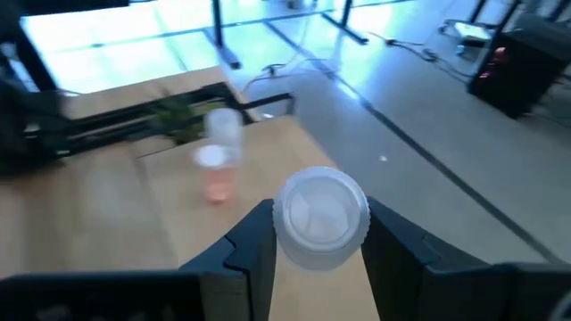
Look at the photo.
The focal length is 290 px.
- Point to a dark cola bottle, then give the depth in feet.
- not in view
- quick check: the spot at pixel [336, 34] or the spot at pixel [473, 94] closer to cam?
- the spot at pixel [473, 94]
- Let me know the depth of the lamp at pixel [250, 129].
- not in the image
- Does this frame include the white-capped bottle?
- yes
